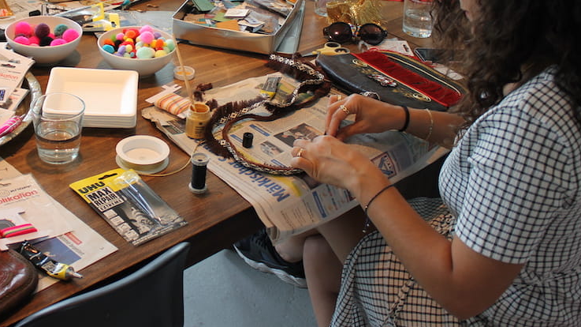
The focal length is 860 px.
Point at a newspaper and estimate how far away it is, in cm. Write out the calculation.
Pixel: (277, 147)
Opposite edges: (141, 113), (422, 167)
Apparent size = √((422 − 141)² + (167 − 113)²) = 286 px
True size ≈ 48.5 cm
Distance = focal length × true size ÷ apparent size = 860 × 48.5 ÷ 286 = 145.8 cm
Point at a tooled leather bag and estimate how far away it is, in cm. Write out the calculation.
Pixel: (392, 78)
Opposite edges: (316, 61), (462, 95)
Apparent size = √((462 − 316)² + (95 − 61)²) = 150 px
True size ≈ 28.9 cm
Distance = focal length × true size ÷ apparent size = 860 × 28.9 ÷ 150 = 165.7 cm
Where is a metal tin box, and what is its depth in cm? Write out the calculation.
Pixel: (232, 35)
Opposite edges: (173, 26), (300, 11)
Apparent size = √((300 − 173)² + (26 − 11)²) = 128 px
True size ≈ 26.2 cm
Distance = focal length × true size ÷ apparent size = 860 × 26.2 ÷ 128 = 176.0 cm
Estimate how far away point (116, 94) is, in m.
1.58
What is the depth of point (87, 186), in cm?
136.1
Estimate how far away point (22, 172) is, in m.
1.39
